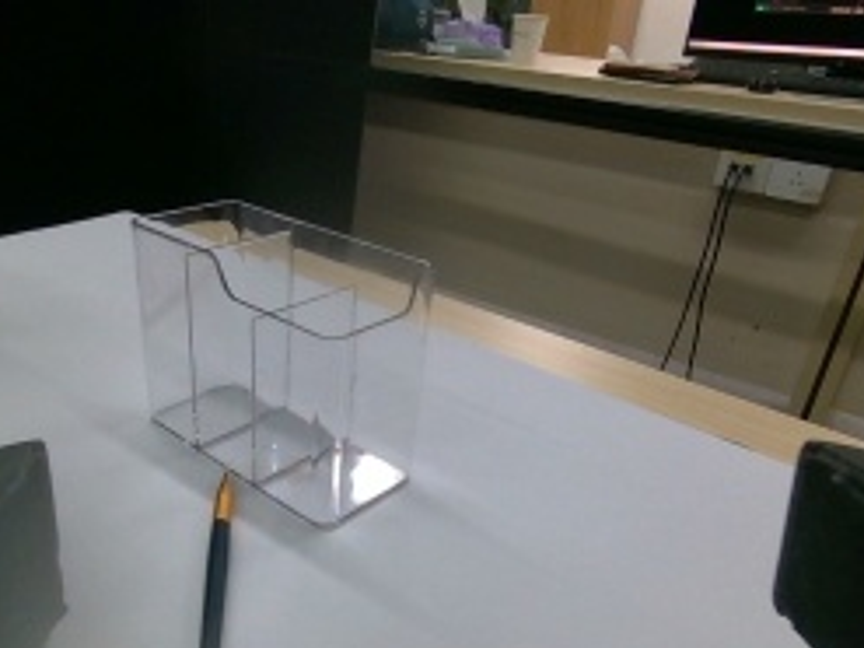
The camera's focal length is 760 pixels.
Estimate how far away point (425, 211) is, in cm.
172.4
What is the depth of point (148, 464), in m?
0.343
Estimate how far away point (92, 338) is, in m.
0.457
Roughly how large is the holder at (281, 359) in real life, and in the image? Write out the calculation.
Real size ≈ 12.4 cm
Edge pixels: (253, 490), (289, 219)
Size in the image = √((289 − 253)² + (490 − 219)²) = 273 px
